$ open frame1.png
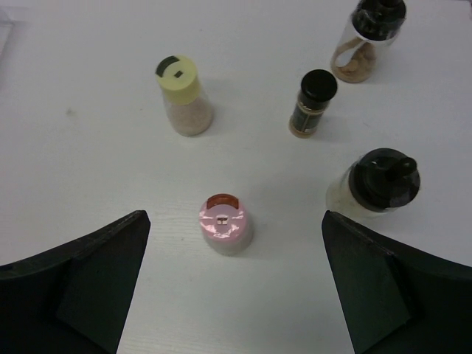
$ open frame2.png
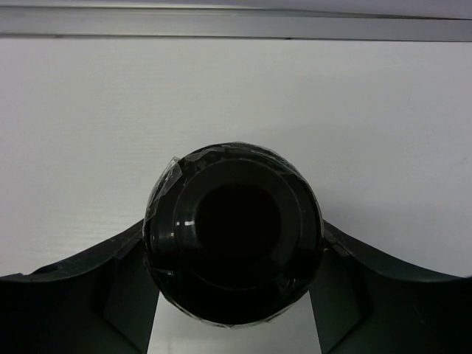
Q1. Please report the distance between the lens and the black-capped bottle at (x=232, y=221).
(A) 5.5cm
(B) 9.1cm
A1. (B)

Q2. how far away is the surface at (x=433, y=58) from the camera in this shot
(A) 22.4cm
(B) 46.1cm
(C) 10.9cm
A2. (A)

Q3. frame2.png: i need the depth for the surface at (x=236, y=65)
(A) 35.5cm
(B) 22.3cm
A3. (B)

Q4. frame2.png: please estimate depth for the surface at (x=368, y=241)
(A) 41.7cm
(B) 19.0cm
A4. (B)

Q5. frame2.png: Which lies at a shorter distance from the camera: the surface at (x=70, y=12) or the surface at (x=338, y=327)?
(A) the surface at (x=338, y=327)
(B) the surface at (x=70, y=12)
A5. (A)

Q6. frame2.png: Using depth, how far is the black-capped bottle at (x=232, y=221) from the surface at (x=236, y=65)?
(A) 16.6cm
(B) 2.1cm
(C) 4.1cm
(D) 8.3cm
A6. (A)

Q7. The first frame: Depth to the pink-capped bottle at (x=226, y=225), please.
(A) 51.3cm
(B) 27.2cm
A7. (B)

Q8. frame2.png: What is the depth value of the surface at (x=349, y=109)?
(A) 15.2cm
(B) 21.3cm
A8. (B)

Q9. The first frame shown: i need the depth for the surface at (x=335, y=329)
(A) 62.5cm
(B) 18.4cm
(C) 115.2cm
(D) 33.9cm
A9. (D)

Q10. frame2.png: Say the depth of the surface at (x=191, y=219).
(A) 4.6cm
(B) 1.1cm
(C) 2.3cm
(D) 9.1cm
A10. (D)

